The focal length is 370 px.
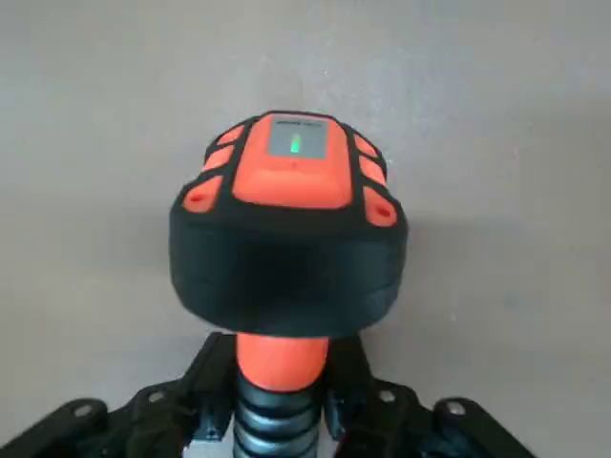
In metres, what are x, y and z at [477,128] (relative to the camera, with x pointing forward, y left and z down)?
(0.172, -0.079, -0.049)

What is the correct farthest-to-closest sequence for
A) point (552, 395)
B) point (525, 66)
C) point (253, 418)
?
point (552, 395) → point (525, 66) → point (253, 418)

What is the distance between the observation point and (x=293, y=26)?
0.168m

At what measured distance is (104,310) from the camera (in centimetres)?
19.1

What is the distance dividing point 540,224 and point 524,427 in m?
0.107

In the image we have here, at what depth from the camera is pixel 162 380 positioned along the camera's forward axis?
19.5 cm

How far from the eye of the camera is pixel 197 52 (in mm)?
171

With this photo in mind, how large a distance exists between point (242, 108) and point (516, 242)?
0.147 m

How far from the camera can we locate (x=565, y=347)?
18.5 centimetres

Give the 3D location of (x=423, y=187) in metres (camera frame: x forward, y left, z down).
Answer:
(0.176, -0.055, -0.022)

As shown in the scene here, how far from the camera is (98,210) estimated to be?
183mm

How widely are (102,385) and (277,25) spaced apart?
0.670 ft

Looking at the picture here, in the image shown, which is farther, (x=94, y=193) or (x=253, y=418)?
(x=94, y=193)

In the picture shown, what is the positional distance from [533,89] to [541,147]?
0.027 metres

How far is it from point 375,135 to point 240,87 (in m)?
0.067

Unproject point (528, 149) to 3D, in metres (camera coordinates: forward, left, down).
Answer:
(0.172, -0.103, -0.039)

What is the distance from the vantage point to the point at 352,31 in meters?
0.167

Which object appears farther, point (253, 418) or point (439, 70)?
point (439, 70)

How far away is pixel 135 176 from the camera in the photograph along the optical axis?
0.180 meters

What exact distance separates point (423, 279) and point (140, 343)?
0.490 feet

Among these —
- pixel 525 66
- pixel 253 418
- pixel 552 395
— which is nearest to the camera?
pixel 253 418

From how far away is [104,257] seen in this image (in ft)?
0.612

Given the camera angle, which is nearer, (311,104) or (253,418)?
(253,418)
